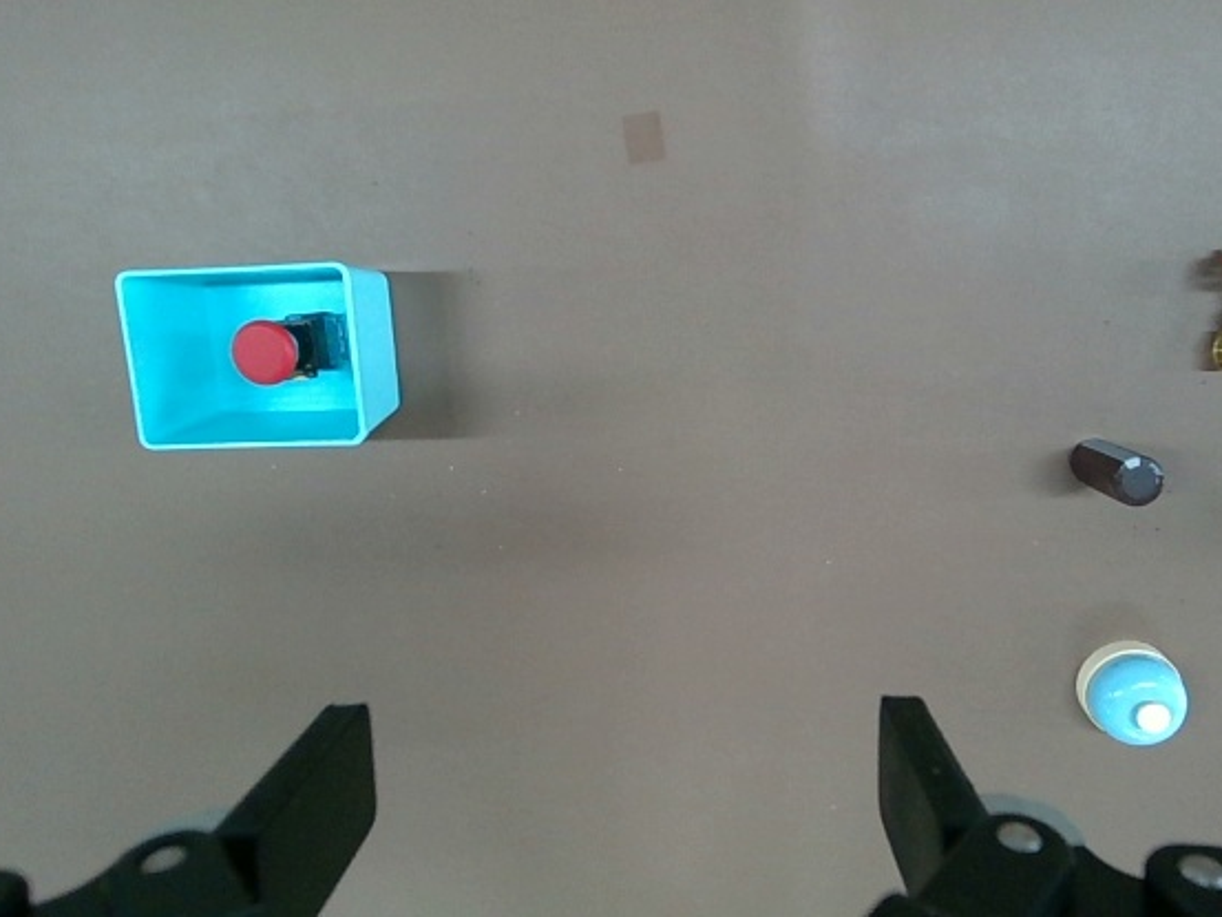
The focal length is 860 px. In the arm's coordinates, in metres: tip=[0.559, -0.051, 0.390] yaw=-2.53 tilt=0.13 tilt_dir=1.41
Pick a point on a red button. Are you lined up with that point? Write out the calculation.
Red button: at (264, 348)
Where the gripper would land: (725, 381)
Offset right in the picture ≈ -0.263 m
Offset up in the picture ≈ 0.034 m
Picture right, in the arm's axes = (cos(yaw), sin(yaw)) = (cos(-2.53), sin(-2.53)) = (-0.819, -0.574)
Picture up, in the arm's axes = (-sin(yaw), cos(yaw)) = (0.574, -0.819)
Move = offset right × picture right + offset up × picture up = -0.263 × (-0.819, -0.574) + 0.034 × (0.574, -0.819) = (0.235, 0.123) m
New position = tip + move = (0.559, -0.051) + (0.235, 0.123) = (0.794, 0.072) m
Distance to move = √(0.235² + 0.123²) = 0.265 m
Lined up (within 0.02 m)? 0.265 ≥ 0.02, so no
